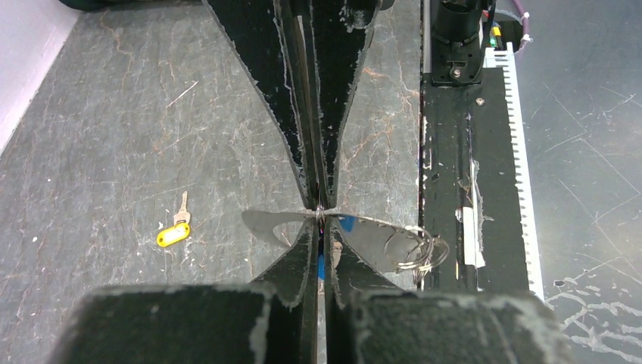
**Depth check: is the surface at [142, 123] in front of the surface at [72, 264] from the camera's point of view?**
No

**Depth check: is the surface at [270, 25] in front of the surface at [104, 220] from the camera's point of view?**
Yes

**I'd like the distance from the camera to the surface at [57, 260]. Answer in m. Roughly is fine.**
~0.46 m

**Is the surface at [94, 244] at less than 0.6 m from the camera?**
Yes

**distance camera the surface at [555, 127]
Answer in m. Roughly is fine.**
~0.42 m

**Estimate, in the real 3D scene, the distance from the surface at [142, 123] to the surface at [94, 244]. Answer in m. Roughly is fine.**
~0.20 m

